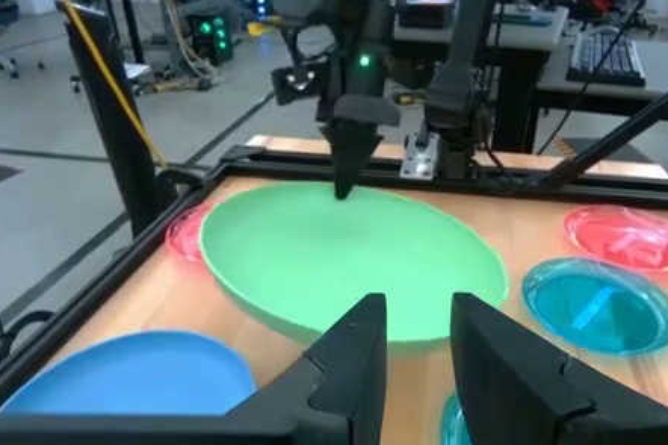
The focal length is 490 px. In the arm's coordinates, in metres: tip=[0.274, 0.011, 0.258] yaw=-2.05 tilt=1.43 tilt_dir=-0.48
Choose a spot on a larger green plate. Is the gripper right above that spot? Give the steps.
Larger green plate: pixel (304, 250)
Where the gripper would land: below the image
Offset right in the image ≈ -0.073 m
Offset up in the image ≈ 0.308 m
Image right, in the arm's axes = (cos(yaw), sin(yaw)) = (cos(-2.05), sin(-2.05)) = (-0.461, -0.887)
Image up, in the arm's axes = (-sin(yaw), cos(yaw)) = (0.887, -0.461)
Move = offset right · image right + offset up · image up = -0.073 · (-0.461, -0.887) + 0.308 · (0.887, -0.461) = (0.307, -0.077) m
Target = tip + move = (0.274, 0.011) + (0.307, -0.077) = (0.581, -0.066) m
Distance to move = √(0.307² + (-0.077)²) = 0.317 m
Lined up (within 0.02 m)? 0.317 ≥ 0.02, so no
